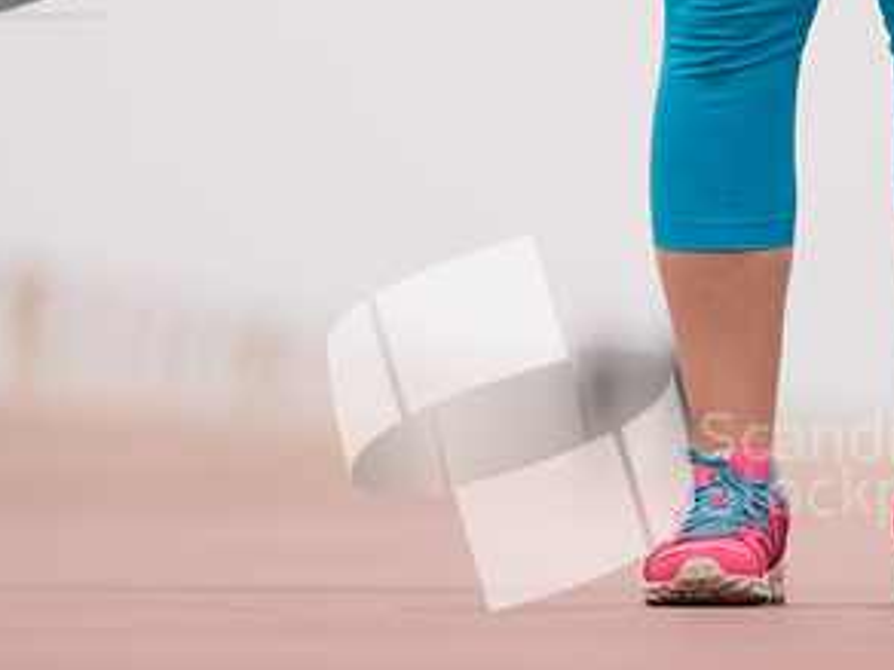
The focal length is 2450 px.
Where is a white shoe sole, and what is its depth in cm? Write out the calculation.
Pixel: (717, 585)
Edges: (644, 588), (785, 585)
Apparent size = sqrt((785 - 644)**2 + (588 - 585)**2) = 141 px
True size ~ 9.9 cm
Distance from the camera = focal length * true size / apparent size = 2450 * 9.9 / 141 = 172.0 cm
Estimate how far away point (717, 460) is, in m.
1.813
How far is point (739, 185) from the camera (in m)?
1.831
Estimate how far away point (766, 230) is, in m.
1.837
